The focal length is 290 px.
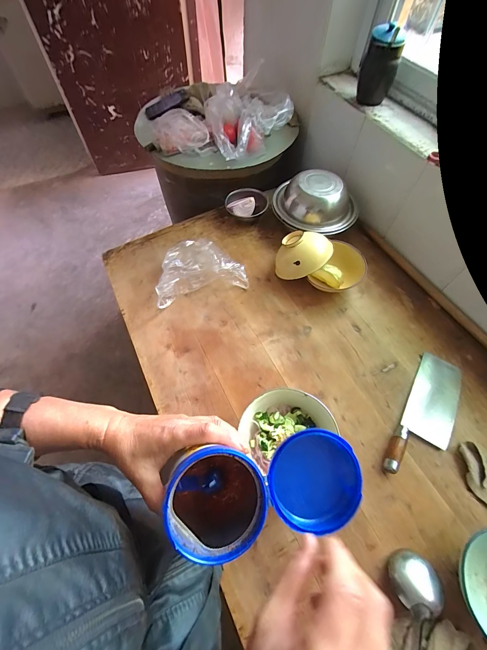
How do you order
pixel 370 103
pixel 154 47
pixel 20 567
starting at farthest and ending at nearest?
pixel 154 47, pixel 370 103, pixel 20 567

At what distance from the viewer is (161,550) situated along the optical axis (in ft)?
1.218

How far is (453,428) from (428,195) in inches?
25.08

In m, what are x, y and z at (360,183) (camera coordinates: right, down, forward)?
(0.395, -0.480, 0.972)

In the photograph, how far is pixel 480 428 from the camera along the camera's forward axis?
697mm

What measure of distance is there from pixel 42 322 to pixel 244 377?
1573 mm

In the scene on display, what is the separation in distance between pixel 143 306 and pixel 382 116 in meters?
0.928

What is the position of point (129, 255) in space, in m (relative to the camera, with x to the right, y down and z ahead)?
(-0.388, -0.236, 0.975)

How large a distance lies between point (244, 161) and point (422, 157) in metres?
0.529

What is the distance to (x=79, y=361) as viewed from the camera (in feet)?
4.825

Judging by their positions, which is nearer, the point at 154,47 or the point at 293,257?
the point at 293,257

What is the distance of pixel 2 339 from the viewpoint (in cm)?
163.5

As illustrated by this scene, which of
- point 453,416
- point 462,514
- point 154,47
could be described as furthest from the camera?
point 154,47

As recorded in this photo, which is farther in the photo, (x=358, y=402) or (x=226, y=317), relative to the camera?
(x=226, y=317)

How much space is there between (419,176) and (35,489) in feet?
3.435

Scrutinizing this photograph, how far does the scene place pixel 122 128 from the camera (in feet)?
7.155

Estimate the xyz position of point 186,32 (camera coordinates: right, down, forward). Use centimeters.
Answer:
(-37.0, -189.0, 185.6)

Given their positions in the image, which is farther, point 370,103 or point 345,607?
point 370,103

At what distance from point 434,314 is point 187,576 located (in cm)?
83.8

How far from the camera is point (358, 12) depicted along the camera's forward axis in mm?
865

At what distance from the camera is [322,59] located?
3.165 ft

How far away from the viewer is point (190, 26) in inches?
69.19

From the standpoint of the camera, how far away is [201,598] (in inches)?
14.87
